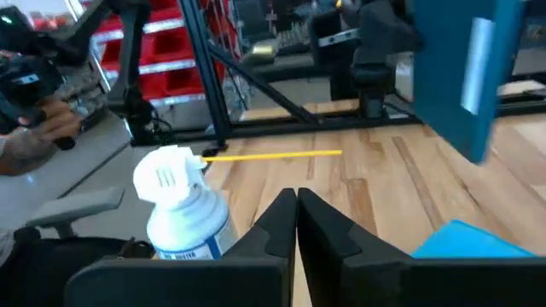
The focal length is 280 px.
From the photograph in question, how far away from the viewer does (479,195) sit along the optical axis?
399 mm

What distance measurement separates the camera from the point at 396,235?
1.204ft

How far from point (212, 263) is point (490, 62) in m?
0.227

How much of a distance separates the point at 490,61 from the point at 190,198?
0.228 meters

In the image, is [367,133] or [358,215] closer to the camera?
[358,215]

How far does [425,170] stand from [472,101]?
0.290 metres

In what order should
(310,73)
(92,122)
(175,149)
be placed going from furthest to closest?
(92,122) > (310,73) > (175,149)

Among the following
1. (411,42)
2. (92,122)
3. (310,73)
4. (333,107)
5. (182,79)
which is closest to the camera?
(411,42)

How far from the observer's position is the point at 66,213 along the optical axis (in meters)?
0.752

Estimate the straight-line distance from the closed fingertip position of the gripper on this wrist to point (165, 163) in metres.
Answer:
0.123

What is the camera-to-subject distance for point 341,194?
17.99 inches

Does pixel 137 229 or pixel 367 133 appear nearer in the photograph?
pixel 367 133

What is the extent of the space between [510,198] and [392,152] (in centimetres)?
19.2

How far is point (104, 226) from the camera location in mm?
1715

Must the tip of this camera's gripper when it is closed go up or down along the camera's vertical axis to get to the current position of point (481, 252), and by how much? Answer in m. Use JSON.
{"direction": "down", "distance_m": 0.086}

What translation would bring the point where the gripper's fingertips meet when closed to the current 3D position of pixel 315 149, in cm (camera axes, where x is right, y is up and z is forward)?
(8.3, 2.7, 48.4)

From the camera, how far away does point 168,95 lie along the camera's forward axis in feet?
9.417

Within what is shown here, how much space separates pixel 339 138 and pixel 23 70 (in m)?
0.555

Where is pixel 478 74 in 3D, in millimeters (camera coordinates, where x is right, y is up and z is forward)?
(148, 56, 197)

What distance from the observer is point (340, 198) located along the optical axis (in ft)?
1.474

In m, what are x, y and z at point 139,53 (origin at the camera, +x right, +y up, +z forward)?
(-0.325, 0.247, 0.679)

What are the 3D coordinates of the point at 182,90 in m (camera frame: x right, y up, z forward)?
(-0.908, 0.643, 2.844)

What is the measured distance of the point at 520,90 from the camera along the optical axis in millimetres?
627

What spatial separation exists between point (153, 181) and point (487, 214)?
416 millimetres

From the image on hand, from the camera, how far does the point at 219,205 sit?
0.220 meters

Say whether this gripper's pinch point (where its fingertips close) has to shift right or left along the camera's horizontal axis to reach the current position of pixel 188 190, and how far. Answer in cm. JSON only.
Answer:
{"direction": "left", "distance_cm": 7.2}

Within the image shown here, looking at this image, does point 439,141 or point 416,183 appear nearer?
point 416,183
